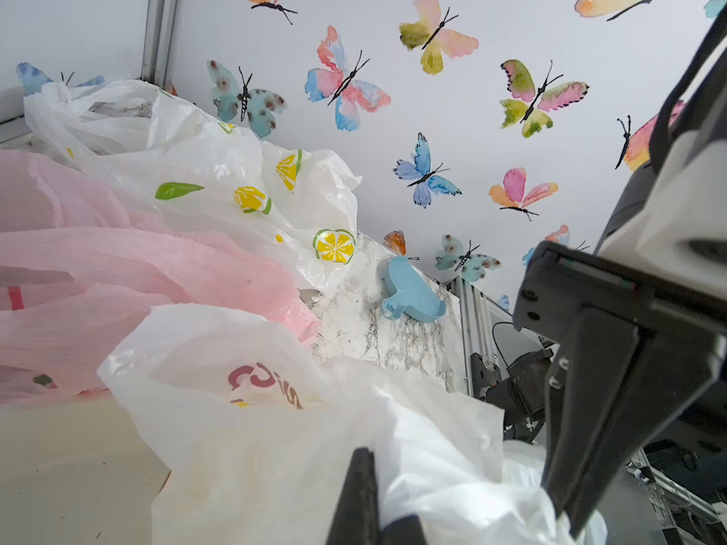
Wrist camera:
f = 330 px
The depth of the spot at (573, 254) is 127 millimeters.
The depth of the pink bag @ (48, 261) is 191 millimeters.
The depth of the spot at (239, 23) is 562 millimeters.
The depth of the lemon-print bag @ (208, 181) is 401 millimeters.
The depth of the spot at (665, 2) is 464 millimeters.
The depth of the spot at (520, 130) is 592 millimeters.
